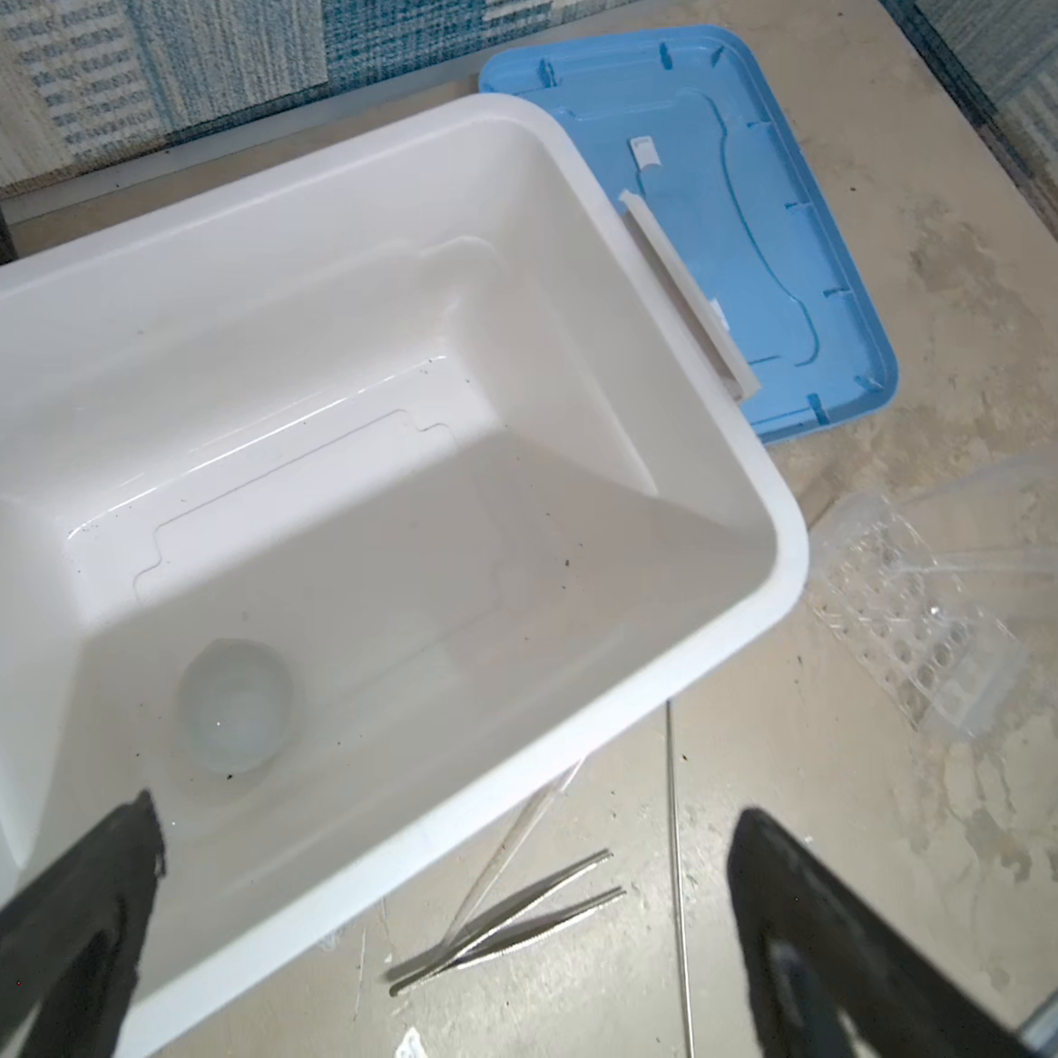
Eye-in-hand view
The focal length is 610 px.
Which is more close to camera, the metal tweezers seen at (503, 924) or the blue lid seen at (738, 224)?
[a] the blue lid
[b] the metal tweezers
b
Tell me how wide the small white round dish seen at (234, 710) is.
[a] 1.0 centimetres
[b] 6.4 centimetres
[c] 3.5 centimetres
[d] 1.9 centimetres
b
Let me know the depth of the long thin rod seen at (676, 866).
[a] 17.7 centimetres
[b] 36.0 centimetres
b
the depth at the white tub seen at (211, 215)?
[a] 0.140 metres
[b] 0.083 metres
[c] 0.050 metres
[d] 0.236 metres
d
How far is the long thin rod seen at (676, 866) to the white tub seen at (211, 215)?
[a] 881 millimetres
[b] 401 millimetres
b
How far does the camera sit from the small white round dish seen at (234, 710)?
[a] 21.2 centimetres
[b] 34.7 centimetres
b
